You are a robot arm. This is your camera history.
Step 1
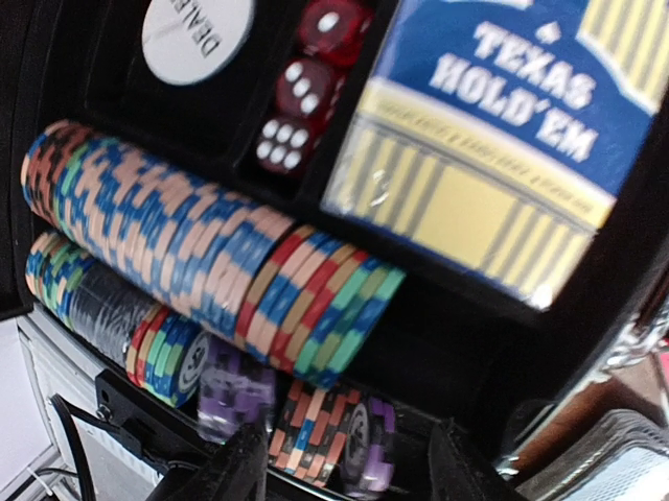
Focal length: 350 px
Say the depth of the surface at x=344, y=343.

8 cm.

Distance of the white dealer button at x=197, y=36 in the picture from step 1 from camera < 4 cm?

No.

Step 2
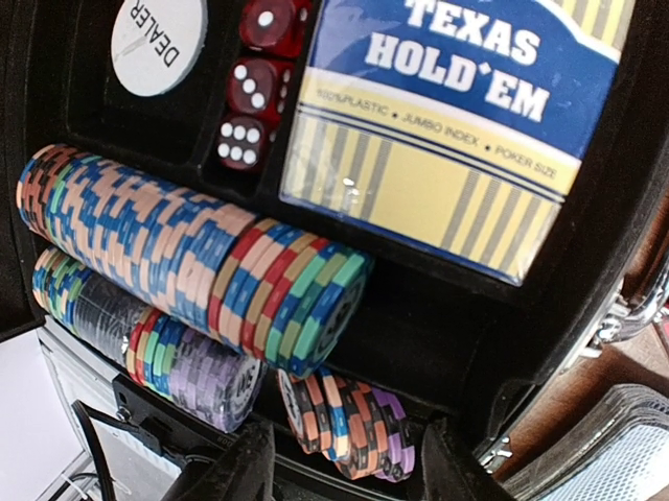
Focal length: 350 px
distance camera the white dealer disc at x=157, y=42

9 cm.

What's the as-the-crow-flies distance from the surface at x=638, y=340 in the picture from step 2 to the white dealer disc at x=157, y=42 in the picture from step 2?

20 cm.

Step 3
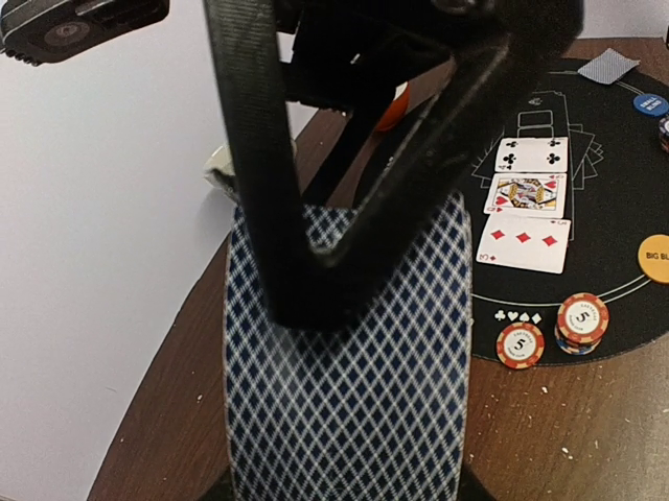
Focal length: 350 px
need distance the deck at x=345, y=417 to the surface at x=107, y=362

58 cm.

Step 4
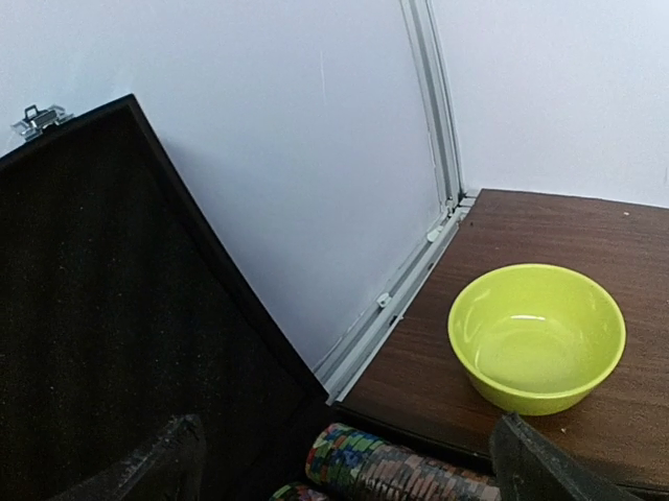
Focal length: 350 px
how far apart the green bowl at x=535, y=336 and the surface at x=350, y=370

14 cm.

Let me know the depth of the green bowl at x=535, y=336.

23 cm.

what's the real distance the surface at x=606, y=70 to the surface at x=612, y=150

10 cm.

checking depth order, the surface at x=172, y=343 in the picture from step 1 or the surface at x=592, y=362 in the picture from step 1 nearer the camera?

The surface at x=592, y=362 in the picture from step 1.

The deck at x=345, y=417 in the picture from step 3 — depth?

7 cm.

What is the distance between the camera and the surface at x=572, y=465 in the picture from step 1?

10 cm.

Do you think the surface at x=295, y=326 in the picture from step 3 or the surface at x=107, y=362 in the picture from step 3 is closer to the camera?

The surface at x=295, y=326 in the picture from step 3.

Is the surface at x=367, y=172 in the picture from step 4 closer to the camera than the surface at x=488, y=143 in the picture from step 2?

No.

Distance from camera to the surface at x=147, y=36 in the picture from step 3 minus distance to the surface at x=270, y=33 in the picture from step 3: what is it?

41 cm.

